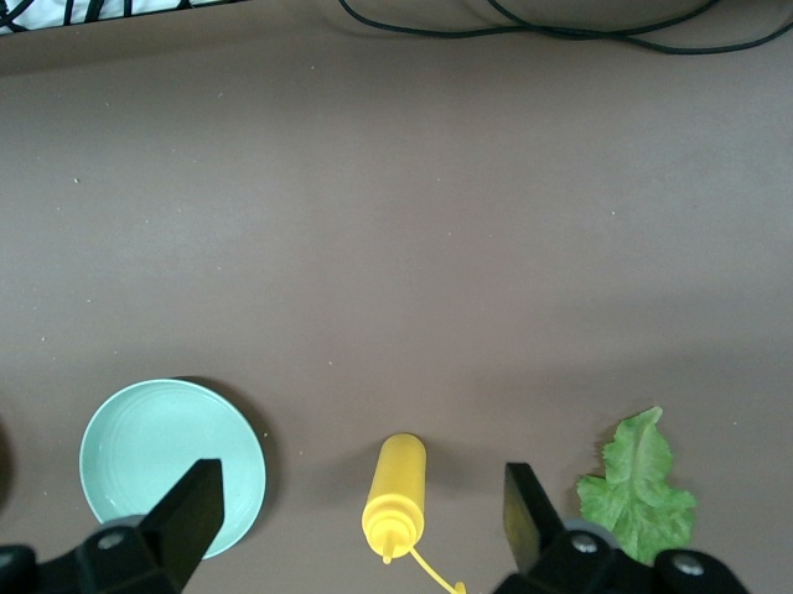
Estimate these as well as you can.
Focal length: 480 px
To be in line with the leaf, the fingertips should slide 26.4 centimetres right.
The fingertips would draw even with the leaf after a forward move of 29.2 centimetres.
